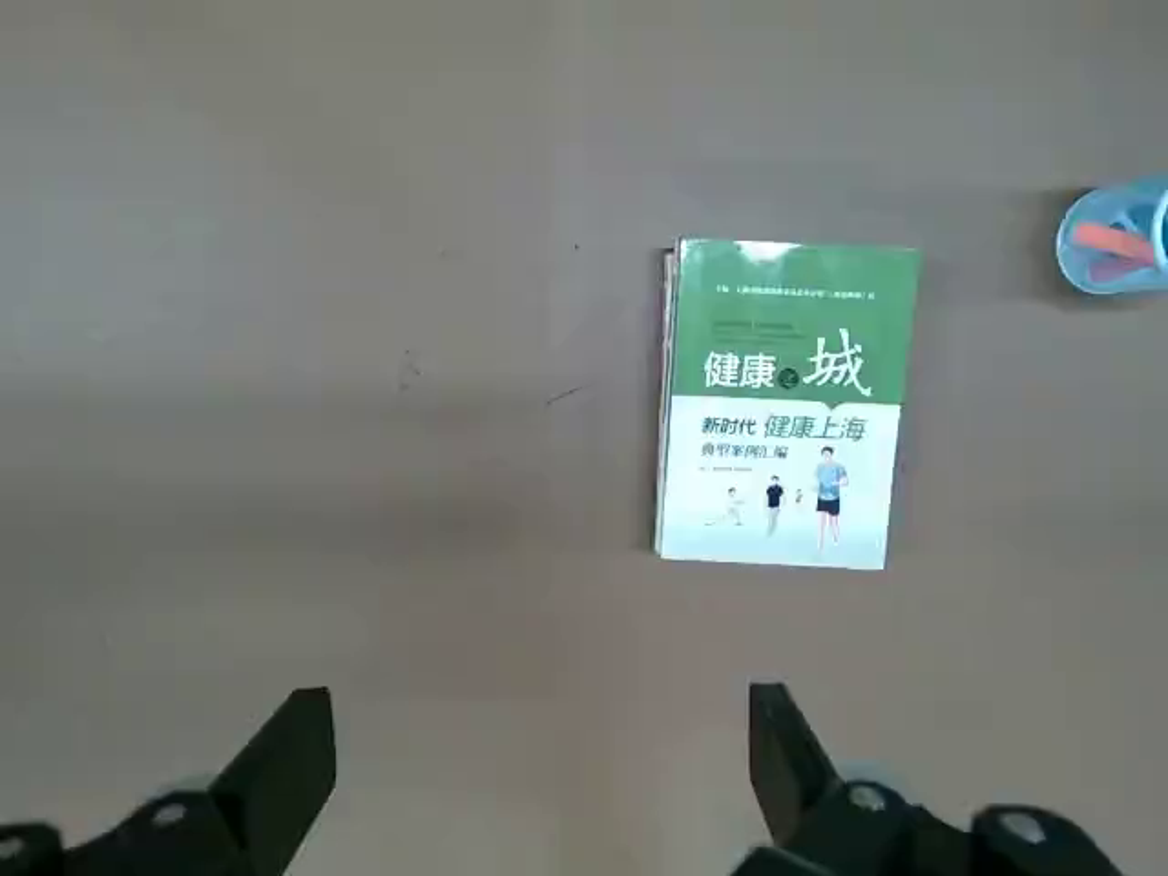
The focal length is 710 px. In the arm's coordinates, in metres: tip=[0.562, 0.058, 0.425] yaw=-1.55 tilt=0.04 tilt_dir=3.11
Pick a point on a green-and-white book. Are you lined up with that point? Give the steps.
Green-and-white book: pixel (783, 404)
Where the gripper would land: (578, 430)
Error right in the picture ≈ 0.153 m
Error up in the picture ≈ 0.024 m
Picture right, in the arm's axes = (cos(yaw), sin(yaw)) = (cos(-1.55), sin(-1.55)) = (0.021, -1.000)
Picture up, in the arm's axes = (-sin(yaw), cos(yaw)) = (1.000, 0.021)
Move = error right × picture right + error up × picture up = 0.153 × (0.021, -1.000) + 0.024 × (1.000, 0.021) = (0.027, -0.152) m
New position = tip + move = (0.562, 0.058) + (0.027, -0.152) = (0.589, -0.094) m
Distance to move = √(0.027² + (-0.152)²) = 0.154 m
Lined up (within 0.02 m)? 0.154 ≥ 0.02, so no
